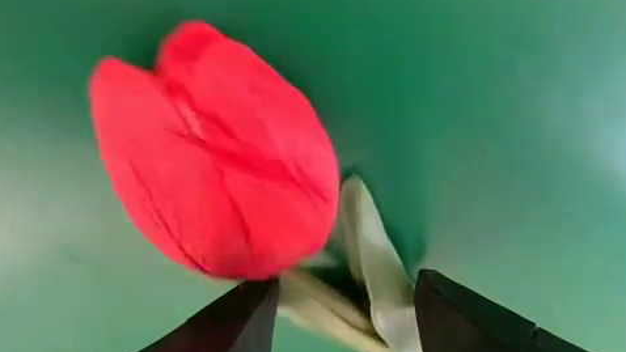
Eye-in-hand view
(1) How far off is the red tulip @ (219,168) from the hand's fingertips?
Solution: 4.8 cm
